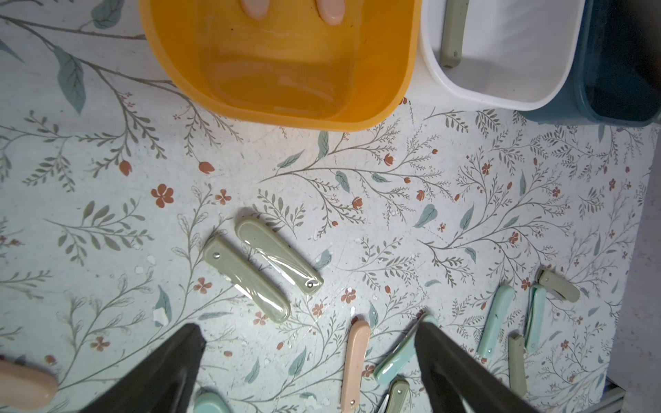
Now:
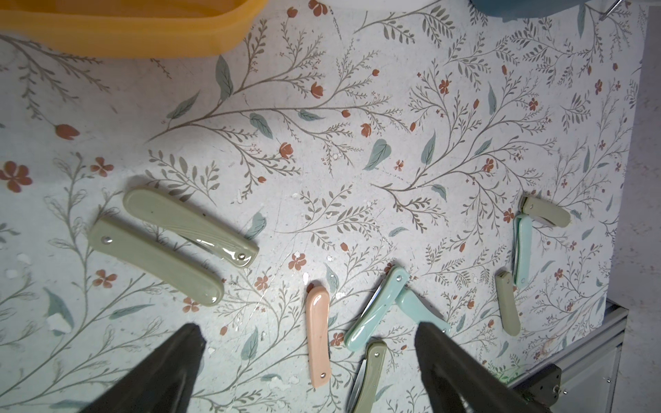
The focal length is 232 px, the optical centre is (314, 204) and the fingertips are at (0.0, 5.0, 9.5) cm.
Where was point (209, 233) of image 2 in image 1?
[290, 262]
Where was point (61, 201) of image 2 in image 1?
[188, 218]
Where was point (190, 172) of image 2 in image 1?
[284, 210]
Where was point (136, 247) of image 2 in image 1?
[235, 264]
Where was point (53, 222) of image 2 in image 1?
[179, 234]
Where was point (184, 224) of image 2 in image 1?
[274, 252]
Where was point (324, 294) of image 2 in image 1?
[366, 328]
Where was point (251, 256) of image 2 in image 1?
[318, 286]
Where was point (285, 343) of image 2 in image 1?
[326, 366]
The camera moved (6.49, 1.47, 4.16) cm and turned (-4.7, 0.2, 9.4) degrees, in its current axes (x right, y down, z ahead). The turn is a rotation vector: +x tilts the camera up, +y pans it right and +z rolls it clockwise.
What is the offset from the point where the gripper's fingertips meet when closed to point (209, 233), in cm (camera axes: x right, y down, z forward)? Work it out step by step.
Match in image 1: (290, 262)
Lens distortion: small
With the camera's turn undone = (290, 262) rotated by (4.7, -0.2, -9.4) degrees = (298, 245)
Shift in x = 298 − 209 = 89 px
Pixels from centre = 298 − 314 = -16 px
Depth = (focal length × move right − pixels from centre × move ahead) ÷ shift = (232 × 6.49 − (-16) × 4.16) ÷ 89 = (1505.68 − (-66.56)) ÷ 89 = 1572.24 ÷ 89 = 17.7 cm
Right of the camera = (x − centre x) × depth ÷ focal length = (209 − 314) × 17.7 ÷ 232 = -8.0 cm
Down from the camera = (y − centre y) × depth ÷ focal length = (233 − 204) × 17.7 ÷ 232 = 2.2 cm
Offset = (right, down, depth) − fingertips = (-8.0, 2.2, 17.7) − (0.0, 5.0, 9.5) = (-8.0, -2.8, 8.2) cm
Is that point where the fingertips would close? no
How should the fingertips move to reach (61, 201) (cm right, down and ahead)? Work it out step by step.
Match in image 1: (188, 218)
Lens distortion: small
With the camera's turn undone = (188, 218) rotated by (4.7, -0.2, -9.4) degrees = (190, 219)
Shift in x = 190 − 61 = 129 px
Pixels from centre = 190 − 314 = -124 px
Depth = (focal length × move right − pixels from centre × move ahead) ÷ shift = (232 × 6.49 − (-124) × 4.16) ÷ 129 = (1505.68 − (-515.84)) ÷ 129 = 2021.52 ÷ 129 = 15.7 cm
Right of the camera = (x − centre x) × depth ÷ focal length = (61 − 314) × 15.7 ÷ 232 = -17.1 cm
Down from the camera = (y − centre y) × depth ÷ focal length = (201 − 204) × 15.7 ÷ 232 = -0.2 cm
Offset = (right, down, depth) − fingertips = (-17.1, -0.2, 15.7) − (0.0, 5.0, 9.5) = (-17.1, -5.2, 6.2) cm
Is that point where the fingertips would close? no
